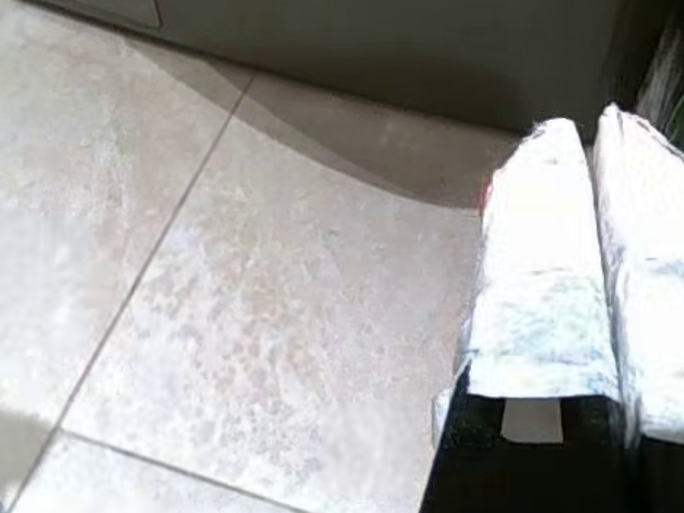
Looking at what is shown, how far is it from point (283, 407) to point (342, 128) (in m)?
0.28

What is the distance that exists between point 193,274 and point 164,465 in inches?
6.60

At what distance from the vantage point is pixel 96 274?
86.9 cm

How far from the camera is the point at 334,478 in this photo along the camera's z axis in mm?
780

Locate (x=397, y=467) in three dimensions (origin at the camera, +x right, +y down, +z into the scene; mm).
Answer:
(47, 170, 783)

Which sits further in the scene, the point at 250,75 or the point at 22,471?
the point at 250,75

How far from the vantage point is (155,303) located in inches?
33.67

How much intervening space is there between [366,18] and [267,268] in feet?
0.79

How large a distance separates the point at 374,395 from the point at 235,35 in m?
0.36

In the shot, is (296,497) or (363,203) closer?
(296,497)

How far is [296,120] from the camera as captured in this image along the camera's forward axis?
939 mm

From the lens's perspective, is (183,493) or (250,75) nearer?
(183,493)

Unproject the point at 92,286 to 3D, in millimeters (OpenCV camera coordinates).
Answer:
(-210, 23, 864)

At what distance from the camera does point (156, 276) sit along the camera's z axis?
86.7cm

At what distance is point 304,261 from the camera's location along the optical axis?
86.9 centimetres

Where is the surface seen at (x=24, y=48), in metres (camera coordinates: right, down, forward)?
(-0.309, -0.208, 0.983)

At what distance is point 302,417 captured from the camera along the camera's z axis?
2.637 ft

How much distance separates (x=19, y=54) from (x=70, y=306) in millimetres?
286

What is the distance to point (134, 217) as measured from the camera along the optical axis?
89.4 centimetres

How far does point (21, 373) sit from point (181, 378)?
0.13 meters

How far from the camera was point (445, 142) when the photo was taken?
92.6 centimetres
